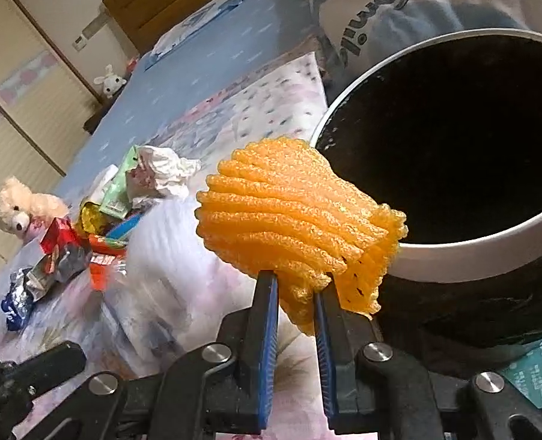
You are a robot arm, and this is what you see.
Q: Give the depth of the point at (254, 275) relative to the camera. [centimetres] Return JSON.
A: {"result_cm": 12.6}
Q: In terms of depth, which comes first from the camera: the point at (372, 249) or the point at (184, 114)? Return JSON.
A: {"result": "point at (372, 249)"}
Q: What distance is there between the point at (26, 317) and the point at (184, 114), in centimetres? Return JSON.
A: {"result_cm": 60.4}
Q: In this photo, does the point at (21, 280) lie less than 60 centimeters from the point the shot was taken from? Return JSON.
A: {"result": true}
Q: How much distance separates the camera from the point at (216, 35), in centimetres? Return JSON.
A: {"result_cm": 139.6}
